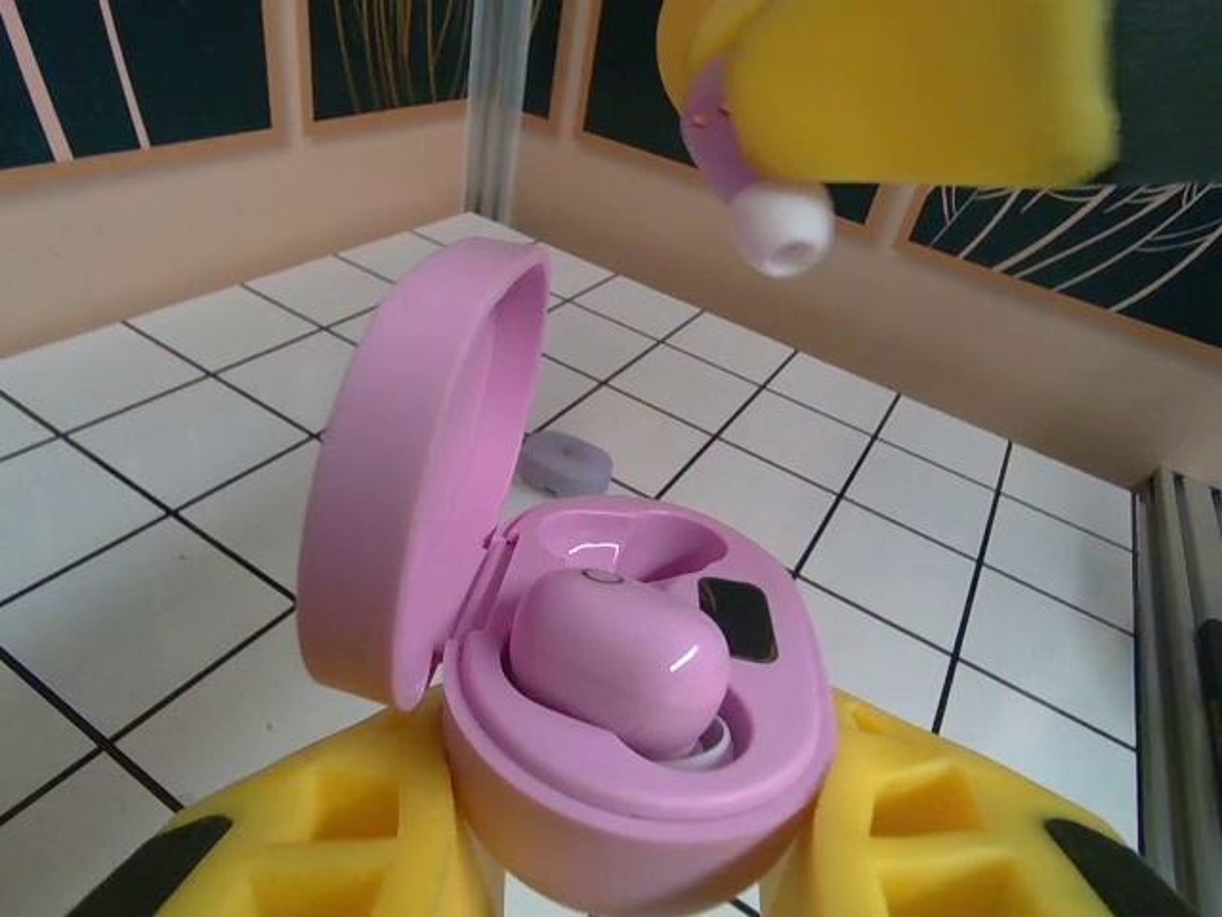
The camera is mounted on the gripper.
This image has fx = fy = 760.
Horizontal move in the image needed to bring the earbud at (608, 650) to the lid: left.
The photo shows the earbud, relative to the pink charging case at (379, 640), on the right.
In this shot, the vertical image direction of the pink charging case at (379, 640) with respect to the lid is down.
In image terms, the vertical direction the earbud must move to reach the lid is up.
